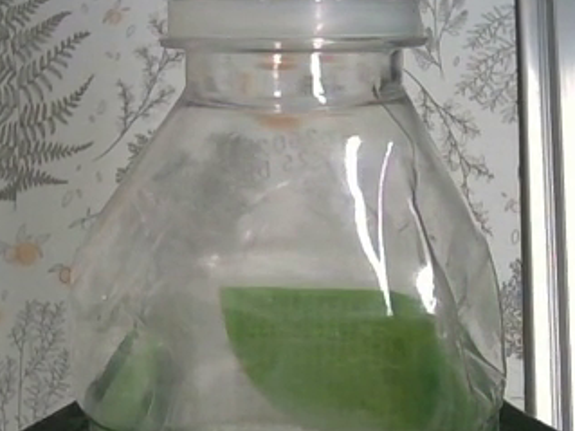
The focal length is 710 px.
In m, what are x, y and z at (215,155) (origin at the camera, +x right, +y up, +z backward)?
(-0.010, 0.008, -0.095)

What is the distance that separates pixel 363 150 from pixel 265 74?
1.6cm

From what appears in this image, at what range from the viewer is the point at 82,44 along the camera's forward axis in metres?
0.451

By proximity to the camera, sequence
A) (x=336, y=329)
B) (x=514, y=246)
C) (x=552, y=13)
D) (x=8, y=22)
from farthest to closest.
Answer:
(x=8, y=22), (x=552, y=13), (x=514, y=246), (x=336, y=329)

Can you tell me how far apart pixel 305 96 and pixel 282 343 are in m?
0.032

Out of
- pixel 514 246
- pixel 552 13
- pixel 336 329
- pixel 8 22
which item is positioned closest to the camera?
pixel 336 329

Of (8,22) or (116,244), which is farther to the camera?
(8,22)

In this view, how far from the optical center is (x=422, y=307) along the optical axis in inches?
3.49

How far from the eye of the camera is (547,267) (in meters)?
0.382

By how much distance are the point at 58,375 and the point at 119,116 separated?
160 mm

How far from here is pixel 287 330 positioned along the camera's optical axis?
87 millimetres

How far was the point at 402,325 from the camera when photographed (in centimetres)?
8.8

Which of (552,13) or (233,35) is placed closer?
(233,35)

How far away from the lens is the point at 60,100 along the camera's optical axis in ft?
1.460

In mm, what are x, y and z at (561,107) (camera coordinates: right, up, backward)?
(154, 60, -400)

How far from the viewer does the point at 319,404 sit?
0.282ft

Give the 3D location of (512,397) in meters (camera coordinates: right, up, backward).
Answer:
(0.120, -0.097, -0.369)

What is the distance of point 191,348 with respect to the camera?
0.294 ft

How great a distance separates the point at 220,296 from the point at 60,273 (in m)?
0.356

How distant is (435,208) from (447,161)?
12.55 inches

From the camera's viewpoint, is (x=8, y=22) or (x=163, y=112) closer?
(x=163, y=112)

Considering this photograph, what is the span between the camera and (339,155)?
0.092 m

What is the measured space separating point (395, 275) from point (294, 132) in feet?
0.074
